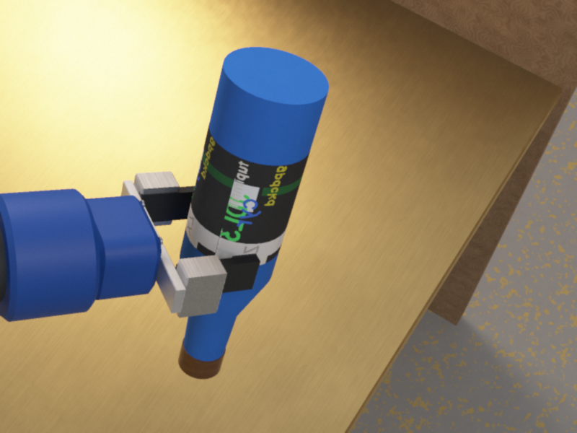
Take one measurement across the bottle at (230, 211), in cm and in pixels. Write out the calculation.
Real span ≈ 5.9 cm
Endpoints: (191, 202), (287, 226)
Span in the image = √((287 - 191)² + (226 - 202)²) = 99 px
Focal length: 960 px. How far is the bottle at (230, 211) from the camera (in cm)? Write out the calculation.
Distance = focal length × real span / span in the image = 960 × 5.9 / 99 = 57.2 cm
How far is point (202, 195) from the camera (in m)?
0.558
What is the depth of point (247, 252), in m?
0.566
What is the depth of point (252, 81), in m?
0.515
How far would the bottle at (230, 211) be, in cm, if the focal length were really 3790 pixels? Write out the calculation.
Distance = focal length × real span / span in the image = 3790 × 5.9 / 99 = 225.9 cm
